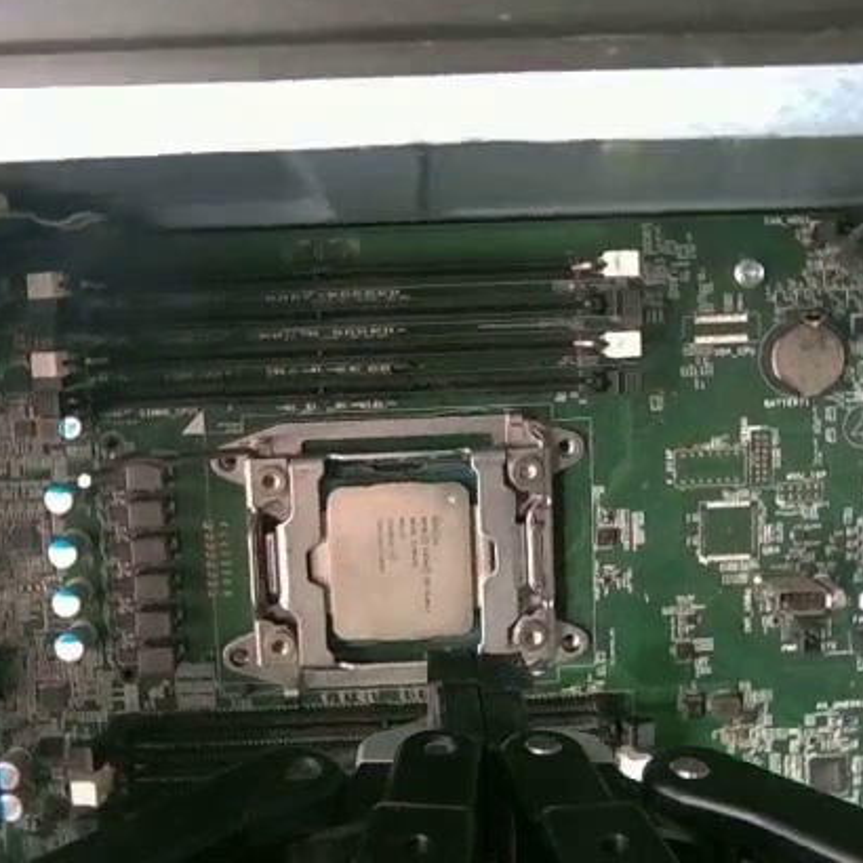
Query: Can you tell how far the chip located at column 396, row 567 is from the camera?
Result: 23.1 centimeters
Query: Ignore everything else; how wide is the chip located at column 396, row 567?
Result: 4.3 centimeters
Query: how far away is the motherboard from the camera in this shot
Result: 23.7 centimeters
